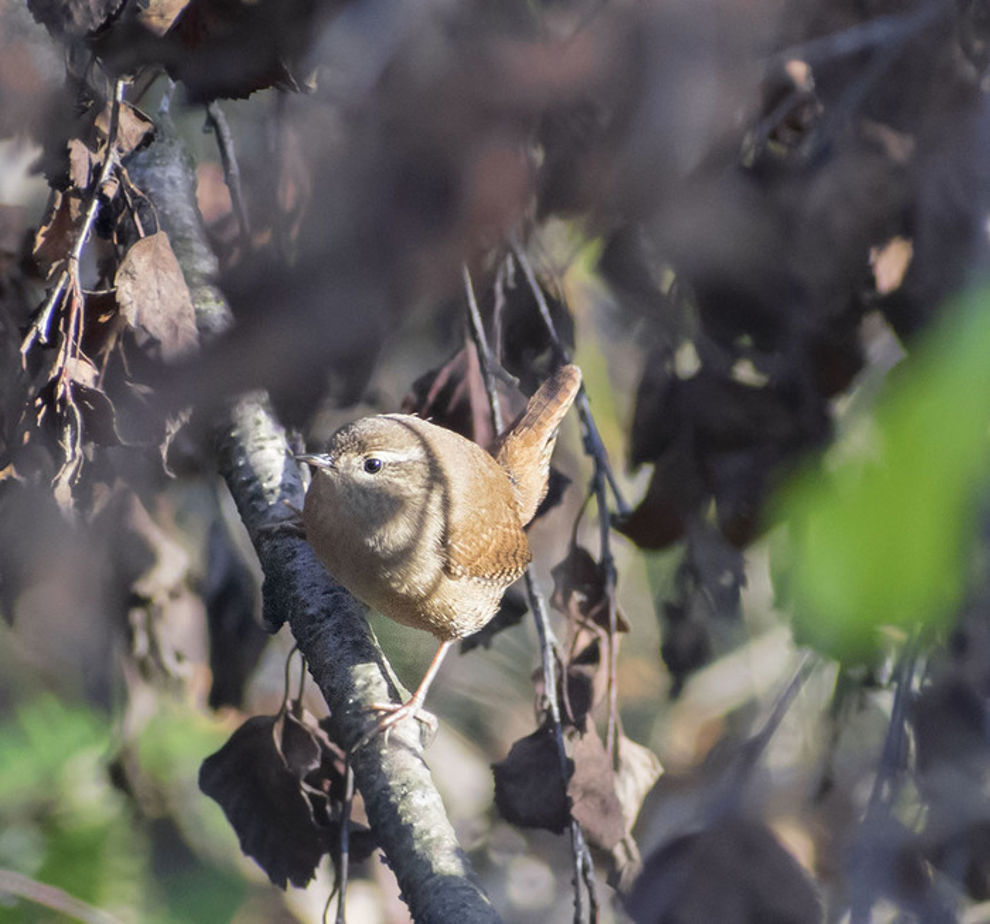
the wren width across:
2 in
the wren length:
4 in
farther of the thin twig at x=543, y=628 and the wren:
the wren
